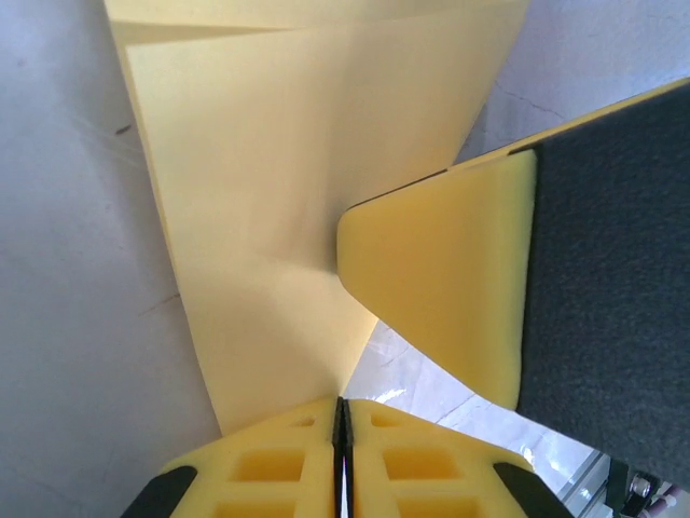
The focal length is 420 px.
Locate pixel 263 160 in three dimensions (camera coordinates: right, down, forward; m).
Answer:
(-0.012, -0.017, 0.070)

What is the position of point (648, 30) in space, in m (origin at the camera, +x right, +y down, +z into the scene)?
(0.115, -0.085, 0.155)

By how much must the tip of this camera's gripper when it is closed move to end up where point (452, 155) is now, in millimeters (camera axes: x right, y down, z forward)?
(26, -60, 7)

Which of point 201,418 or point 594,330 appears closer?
point 594,330

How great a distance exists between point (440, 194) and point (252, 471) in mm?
52

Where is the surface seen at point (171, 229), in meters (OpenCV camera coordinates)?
(-0.025, -0.005, 0.064)

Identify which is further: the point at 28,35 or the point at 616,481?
the point at 616,481

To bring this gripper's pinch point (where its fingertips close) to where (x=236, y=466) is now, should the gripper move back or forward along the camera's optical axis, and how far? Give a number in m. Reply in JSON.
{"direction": "back", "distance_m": 0.029}

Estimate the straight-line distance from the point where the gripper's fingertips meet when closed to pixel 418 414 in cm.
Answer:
3.2

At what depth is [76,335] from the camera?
0.059m

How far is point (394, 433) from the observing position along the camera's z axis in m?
0.072

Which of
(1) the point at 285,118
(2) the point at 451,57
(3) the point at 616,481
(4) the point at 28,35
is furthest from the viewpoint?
(3) the point at 616,481

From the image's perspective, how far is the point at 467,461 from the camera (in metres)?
0.062

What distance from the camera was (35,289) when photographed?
55mm

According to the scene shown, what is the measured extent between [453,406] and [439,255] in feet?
0.263

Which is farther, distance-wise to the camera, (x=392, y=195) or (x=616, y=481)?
(x=616, y=481)

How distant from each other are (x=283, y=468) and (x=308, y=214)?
4.4cm

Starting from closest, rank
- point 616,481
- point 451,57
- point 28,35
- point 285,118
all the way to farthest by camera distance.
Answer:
1. point 28,35
2. point 285,118
3. point 451,57
4. point 616,481

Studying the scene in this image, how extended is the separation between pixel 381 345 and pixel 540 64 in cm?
8.9

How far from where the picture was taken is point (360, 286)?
7.7 cm

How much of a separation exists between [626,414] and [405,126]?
0.210ft

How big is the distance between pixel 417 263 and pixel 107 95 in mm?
49

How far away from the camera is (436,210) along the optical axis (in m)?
0.061

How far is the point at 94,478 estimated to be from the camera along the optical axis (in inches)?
2.55

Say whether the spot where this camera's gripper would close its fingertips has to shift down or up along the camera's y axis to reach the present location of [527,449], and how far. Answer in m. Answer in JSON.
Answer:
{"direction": "down", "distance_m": 0.040}

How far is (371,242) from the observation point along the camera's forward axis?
73mm

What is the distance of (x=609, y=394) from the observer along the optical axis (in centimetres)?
5.2
